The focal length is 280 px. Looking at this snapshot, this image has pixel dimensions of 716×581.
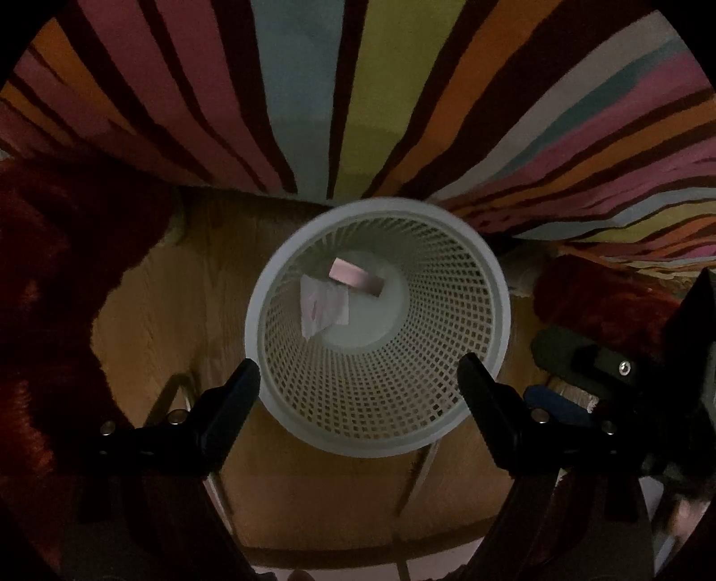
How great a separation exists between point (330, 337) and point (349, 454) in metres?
0.193

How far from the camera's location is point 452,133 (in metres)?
0.114

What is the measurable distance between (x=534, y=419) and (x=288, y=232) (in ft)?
1.299

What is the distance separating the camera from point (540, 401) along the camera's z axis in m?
0.143

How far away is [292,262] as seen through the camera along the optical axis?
0.214m

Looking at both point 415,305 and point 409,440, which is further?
point 415,305

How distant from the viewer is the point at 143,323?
14.97 inches

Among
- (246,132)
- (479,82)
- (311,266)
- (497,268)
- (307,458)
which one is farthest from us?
(307,458)

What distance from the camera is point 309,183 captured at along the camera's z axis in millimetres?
232

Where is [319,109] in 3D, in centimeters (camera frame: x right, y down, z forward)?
(-1.7, -8.1, 10.4)

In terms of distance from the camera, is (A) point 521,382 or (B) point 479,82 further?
(A) point 521,382

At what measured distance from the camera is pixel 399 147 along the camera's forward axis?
0.447ft

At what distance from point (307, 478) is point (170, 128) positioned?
63.2 centimetres

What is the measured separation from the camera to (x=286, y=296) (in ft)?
0.922

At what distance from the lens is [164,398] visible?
0.986ft

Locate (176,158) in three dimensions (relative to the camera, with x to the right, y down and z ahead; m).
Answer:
(-0.126, -0.092, 0.145)

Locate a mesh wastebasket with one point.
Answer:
(446, 416)
